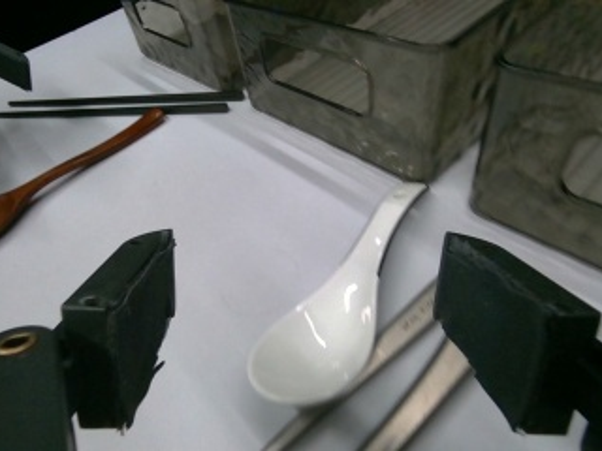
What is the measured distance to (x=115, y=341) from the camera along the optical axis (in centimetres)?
6.1

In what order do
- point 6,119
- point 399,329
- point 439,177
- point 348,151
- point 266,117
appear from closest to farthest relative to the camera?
point 399,329 < point 439,177 < point 348,151 < point 266,117 < point 6,119

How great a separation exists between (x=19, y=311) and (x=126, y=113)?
0.588ft

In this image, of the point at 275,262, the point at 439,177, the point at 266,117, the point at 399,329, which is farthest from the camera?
the point at 266,117

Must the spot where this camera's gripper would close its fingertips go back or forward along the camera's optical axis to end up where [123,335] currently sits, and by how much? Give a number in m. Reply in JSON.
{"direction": "back", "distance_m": 0.050}

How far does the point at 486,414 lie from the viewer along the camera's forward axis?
0.146 m

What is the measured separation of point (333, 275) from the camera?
181mm

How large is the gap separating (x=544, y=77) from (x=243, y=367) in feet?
0.500

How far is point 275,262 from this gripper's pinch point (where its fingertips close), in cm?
9.0

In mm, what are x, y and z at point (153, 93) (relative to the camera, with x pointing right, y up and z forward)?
(-126, 114, 339)

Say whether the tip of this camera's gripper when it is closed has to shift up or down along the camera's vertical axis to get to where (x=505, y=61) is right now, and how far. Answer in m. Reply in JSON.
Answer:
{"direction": "up", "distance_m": 0.067}

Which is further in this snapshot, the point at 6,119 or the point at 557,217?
the point at 6,119

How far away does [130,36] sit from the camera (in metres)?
0.431

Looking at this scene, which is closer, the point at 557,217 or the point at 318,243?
the point at 557,217

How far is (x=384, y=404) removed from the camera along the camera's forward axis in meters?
0.152

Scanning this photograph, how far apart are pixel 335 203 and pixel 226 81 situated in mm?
151

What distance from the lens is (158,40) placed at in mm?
341

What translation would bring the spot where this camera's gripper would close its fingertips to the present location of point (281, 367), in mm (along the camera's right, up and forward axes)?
(-6, -44, 38)

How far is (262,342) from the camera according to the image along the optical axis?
16.0cm

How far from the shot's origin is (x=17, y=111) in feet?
1.163

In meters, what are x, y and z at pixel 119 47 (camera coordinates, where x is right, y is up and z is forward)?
(-0.192, 0.188, 0.415)

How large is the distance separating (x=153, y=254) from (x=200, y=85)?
28.8cm

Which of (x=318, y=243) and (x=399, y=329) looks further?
(x=318, y=243)

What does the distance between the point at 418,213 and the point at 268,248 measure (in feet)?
0.254

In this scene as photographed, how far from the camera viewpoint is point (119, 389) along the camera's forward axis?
0.205 ft

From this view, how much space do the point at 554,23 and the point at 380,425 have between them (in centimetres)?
17.3

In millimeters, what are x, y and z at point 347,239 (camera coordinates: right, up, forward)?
(22, -7, 205)
